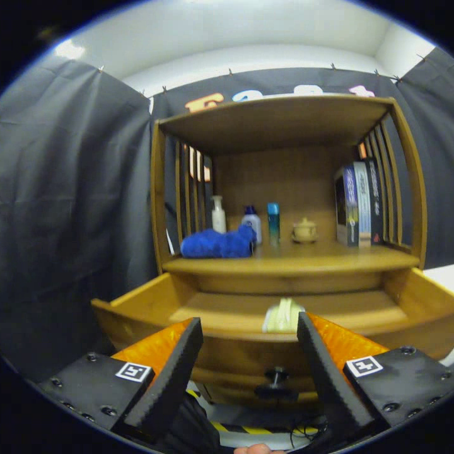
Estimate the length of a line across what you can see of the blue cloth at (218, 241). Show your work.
Real size ≈ 17.3 cm
Opposite edges: (183, 241), (255, 241)
Size in the image = 255 - 183 = 72 px
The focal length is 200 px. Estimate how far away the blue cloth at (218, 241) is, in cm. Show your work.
Depth = focal length · real size / size in the image = 200 · 17.3 / 72 = 48.1 cm
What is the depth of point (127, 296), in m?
0.286
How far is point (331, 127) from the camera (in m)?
0.457
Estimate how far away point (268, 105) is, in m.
0.363
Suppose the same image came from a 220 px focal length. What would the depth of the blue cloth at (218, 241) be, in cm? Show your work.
Depth = focal length · real size / size in the image = 220 · 17.3 / 72 = 52.9 cm
